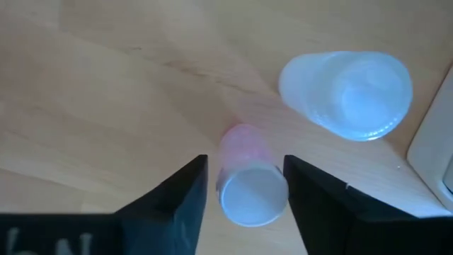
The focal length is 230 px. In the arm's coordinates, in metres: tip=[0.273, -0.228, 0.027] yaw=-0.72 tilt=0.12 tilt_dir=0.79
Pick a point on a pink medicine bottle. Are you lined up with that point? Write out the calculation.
Pink medicine bottle: pixel (246, 182)
Spot straight below the gripper: (248, 164)
Error right in the image ≈ -0.003 m
Error up in the image ≈ 0.002 m
Image right, in the arm's axes = (cos(yaw), sin(yaw)) = (cos(-0.72), sin(-0.72)) = (0.752, -0.659)
Image up, in the arm's axes = (-sin(yaw), cos(yaw)) = (0.659, 0.752)
Move = error right · image right + error up · image up = -0.003 · (0.752, -0.659) + 0.002 · (0.659, 0.752) = (-0.001, 0.003) m
New position = tip + move = (0.273, -0.228) + (-0.001, 0.003) = (0.272, -0.225) m
Length of the move = √((-0.001)² + 0.003²) = 0.003 m
Lined up (within 0.02 m)? 0.003 < 0.02, so yes
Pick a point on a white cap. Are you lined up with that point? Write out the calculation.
White cap: pixel (253, 195)
Spot straight below the gripper: (248, 164)
Error right in the image ≈ 0.000 m
Error up in the image ≈ -0.003 m
Image right, in the arm's axes = (cos(yaw), sin(yaw)) = (cos(-0.72), sin(-0.72)) = (0.752, -0.659)
Image up, in the arm's axes = (-sin(yaw), cos(yaw)) = (0.659, 0.752)
Move = error right · image right + error up · image up = 0.000 · (0.752, -0.659) + (-0.003) · (0.659, 0.752) = (-0.002, -0.002) m
New position = tip + move = (0.273, -0.228) + (-0.002, -0.002) = (0.271, -0.230) m
Length of the move = √((-0.002)² + (-0.002)²) = 0.003 m
Lined up (within 0.02 m)? 0.003 < 0.02, so yes
